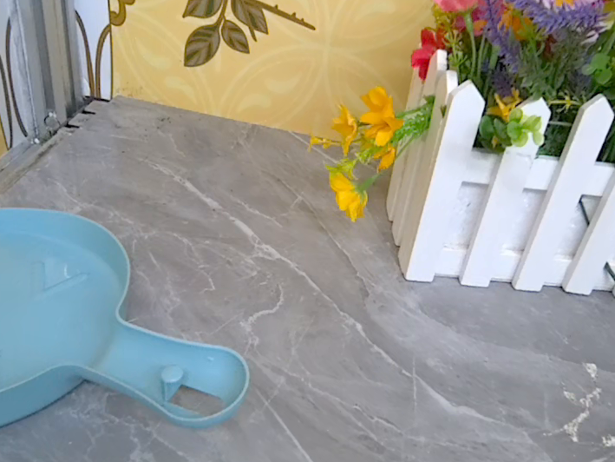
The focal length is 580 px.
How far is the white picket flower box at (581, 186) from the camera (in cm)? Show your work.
Real size ≈ 11.9 cm
Opposite edges: (560, 285), (601, 96)
Size in the image = √((601 - 560)² + (285 - 96)²) = 193 px
Depth = focal length · real size / size in the image = 580 · 11.9 / 193 = 35.8 cm
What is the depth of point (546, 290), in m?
0.378
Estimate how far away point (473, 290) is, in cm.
36.6
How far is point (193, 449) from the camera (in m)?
0.247
